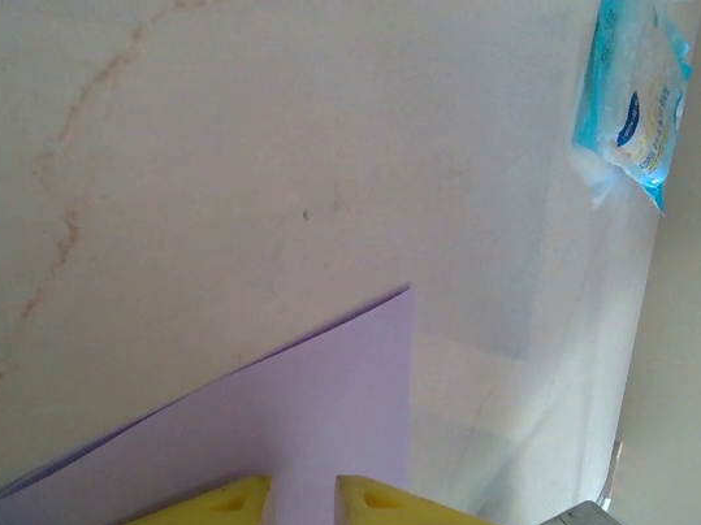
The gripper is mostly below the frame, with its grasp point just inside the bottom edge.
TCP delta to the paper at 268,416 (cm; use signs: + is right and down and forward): -0.6, -1.3, +0.8
